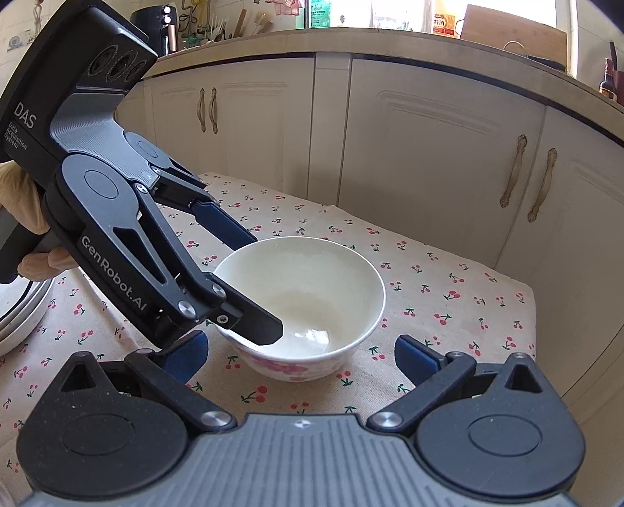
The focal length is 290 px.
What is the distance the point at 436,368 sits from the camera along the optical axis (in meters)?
0.093

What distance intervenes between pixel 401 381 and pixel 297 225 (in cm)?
22.6

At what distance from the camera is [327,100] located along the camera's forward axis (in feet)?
1.800

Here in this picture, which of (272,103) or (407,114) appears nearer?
(407,114)

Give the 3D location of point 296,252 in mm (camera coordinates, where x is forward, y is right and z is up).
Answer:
(221, -5, 11)

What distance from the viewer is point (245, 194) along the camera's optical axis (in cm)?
42.8

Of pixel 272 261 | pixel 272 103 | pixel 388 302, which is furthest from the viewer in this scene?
pixel 272 103

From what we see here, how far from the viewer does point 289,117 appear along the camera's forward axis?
0.624 meters

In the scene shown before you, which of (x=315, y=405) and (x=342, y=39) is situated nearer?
(x=315, y=405)

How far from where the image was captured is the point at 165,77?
2.588 ft

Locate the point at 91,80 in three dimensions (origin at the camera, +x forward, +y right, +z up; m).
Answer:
(0.083, -0.095, 0.084)

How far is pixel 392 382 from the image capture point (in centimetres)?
18.0

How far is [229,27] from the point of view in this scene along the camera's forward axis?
1.010 metres

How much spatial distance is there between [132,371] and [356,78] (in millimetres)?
603

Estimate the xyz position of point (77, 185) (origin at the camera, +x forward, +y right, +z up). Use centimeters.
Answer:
(7.7, -8.1, 2.9)

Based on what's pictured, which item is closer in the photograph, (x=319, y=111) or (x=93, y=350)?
(x=93, y=350)

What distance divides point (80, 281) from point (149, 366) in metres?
0.263

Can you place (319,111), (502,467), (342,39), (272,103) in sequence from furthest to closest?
(272,103) → (319,111) → (342,39) → (502,467)

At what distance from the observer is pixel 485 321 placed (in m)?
0.226

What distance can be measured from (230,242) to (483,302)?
240 mm

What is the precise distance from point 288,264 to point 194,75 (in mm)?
838

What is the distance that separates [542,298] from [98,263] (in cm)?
68.0

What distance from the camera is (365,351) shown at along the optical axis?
0.669ft
